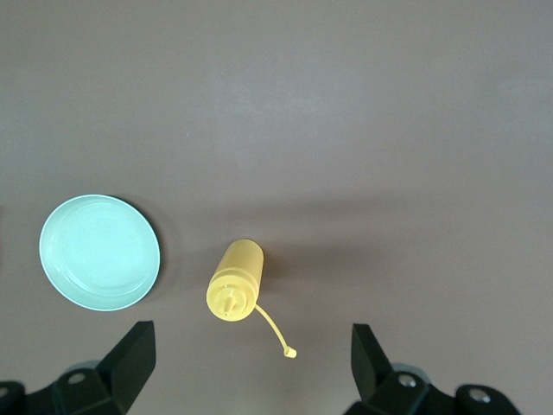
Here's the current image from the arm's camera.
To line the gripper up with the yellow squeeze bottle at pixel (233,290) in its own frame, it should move 4 cm left and 6 cm down.
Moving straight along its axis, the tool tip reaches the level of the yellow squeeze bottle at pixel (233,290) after 23 cm.
